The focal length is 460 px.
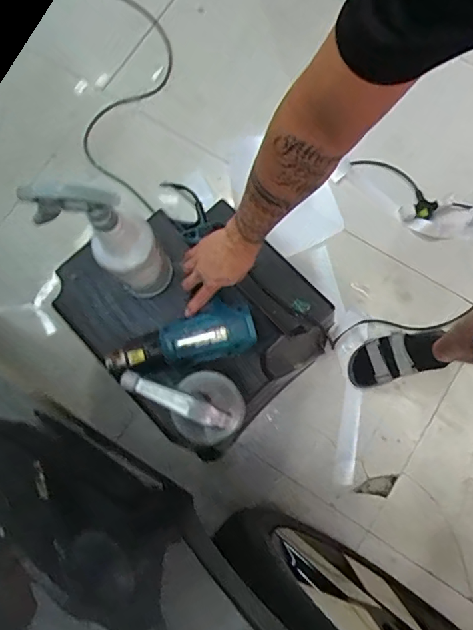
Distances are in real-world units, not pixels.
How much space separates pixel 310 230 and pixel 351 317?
246 millimetres

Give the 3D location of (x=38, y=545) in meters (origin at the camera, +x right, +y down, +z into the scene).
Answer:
(-0.229, 0.267, 0.532)

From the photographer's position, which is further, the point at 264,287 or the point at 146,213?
the point at 146,213

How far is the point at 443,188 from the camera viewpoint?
120.8 centimetres

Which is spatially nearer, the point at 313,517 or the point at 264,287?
the point at 264,287

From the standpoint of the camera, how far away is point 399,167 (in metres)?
1.186

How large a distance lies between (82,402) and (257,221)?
0.748 m

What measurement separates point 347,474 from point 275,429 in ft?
0.651

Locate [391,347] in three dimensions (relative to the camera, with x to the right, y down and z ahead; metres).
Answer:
(0.369, 0.077, 1.095)

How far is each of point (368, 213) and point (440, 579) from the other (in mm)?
892

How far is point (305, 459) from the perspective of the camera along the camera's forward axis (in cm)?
110.5

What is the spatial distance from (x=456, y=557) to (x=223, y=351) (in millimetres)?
824

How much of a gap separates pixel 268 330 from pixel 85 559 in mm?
401

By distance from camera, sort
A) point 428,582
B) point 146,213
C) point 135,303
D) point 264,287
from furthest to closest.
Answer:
1. point 146,213
2. point 428,582
3. point 264,287
4. point 135,303

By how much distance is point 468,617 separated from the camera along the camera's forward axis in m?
1.024

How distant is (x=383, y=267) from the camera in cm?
119.4

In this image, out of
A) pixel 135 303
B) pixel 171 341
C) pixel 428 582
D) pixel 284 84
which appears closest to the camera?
pixel 171 341

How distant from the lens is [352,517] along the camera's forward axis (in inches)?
42.32

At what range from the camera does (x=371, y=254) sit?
119.5 centimetres

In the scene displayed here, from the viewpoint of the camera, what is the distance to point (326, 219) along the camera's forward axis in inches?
46.40

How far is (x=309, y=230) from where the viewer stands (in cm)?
117.2

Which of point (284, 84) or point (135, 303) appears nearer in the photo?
point (135, 303)

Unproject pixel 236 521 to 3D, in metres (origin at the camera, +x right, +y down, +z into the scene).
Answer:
(0.001, 0.371, 0.827)
